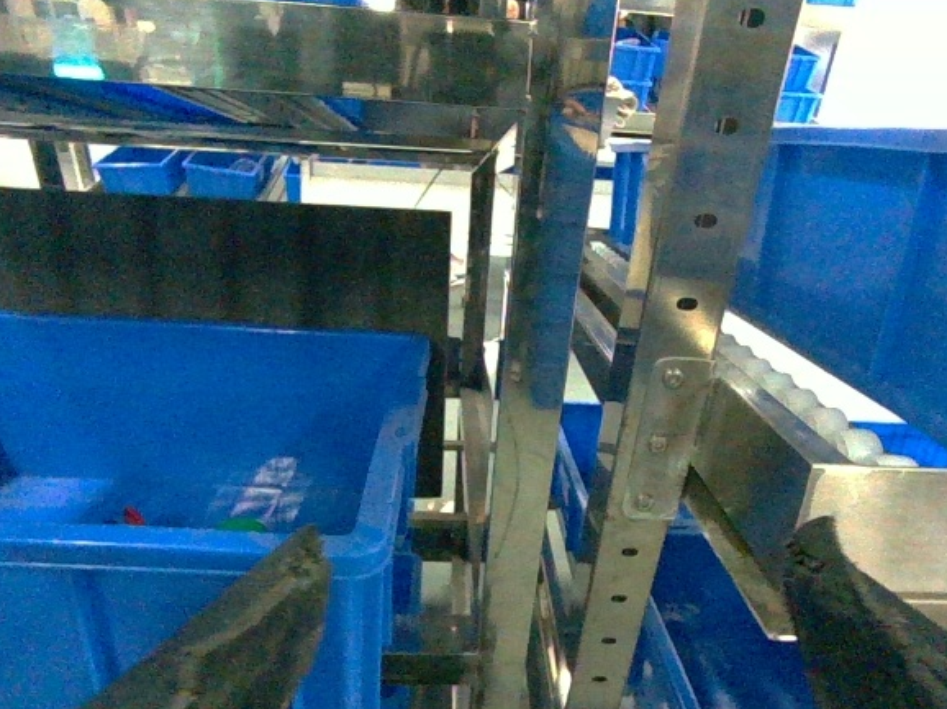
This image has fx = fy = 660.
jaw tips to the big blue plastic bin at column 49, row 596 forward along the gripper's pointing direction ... 0.140 meters.
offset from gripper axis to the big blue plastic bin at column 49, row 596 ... 0.222 meters left, 0.164 meters down.
